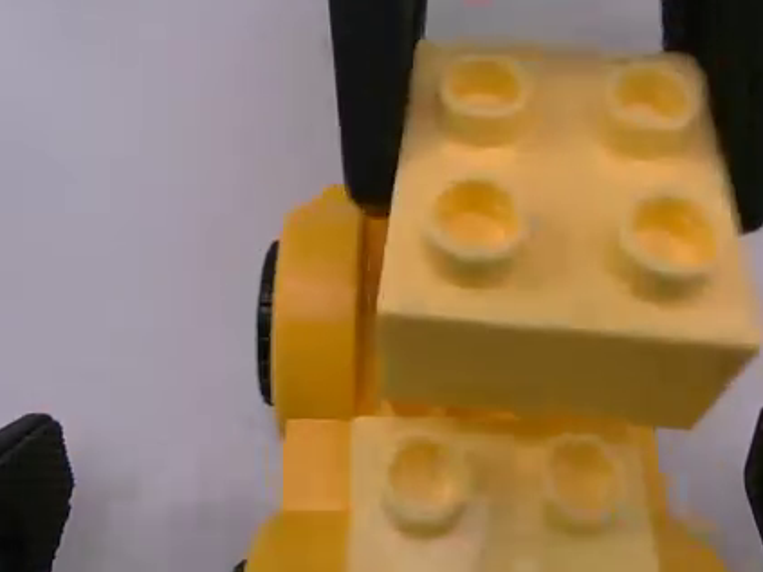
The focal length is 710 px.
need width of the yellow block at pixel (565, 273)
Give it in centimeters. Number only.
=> 3.3
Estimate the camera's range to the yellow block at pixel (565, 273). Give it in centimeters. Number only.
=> 6.5
